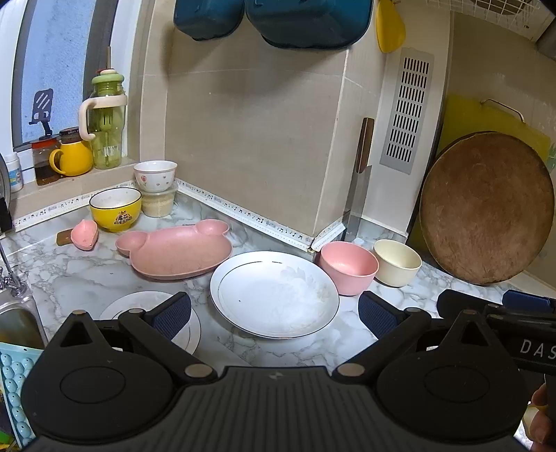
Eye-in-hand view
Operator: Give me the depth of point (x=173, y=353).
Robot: ~6.7 centimetres
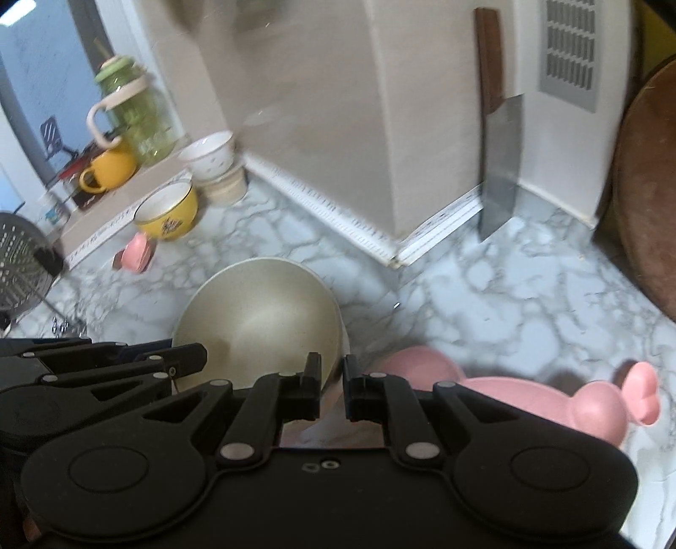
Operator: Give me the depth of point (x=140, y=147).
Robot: ~50.2 centimetres
